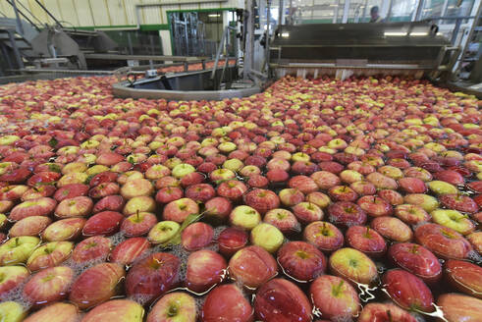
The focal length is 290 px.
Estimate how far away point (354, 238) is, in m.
0.44
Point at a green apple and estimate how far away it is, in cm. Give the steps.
Location: (453, 220)
Opposite edges: (431, 212), (474, 229)
Size in the image = √((474 − 431)² + (229 − 212)²) = 46 px
Actual size ≈ 7.6 cm
Depth = focal length × actual size ÷ size in the image = 290 × 7.6 ÷ 46 = 47.9 cm
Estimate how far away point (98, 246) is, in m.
0.42
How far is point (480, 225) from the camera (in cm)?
47.7
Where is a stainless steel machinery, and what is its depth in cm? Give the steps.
Location: (360, 50)
Opposite edges: (270, 50), (456, 50)
Size in the image = 456 − 270 = 186 px
Actual size ≈ 131.1 cm
Depth = focal length × actual size ÷ size in the image = 290 × 131.1 ÷ 186 = 204.4 cm
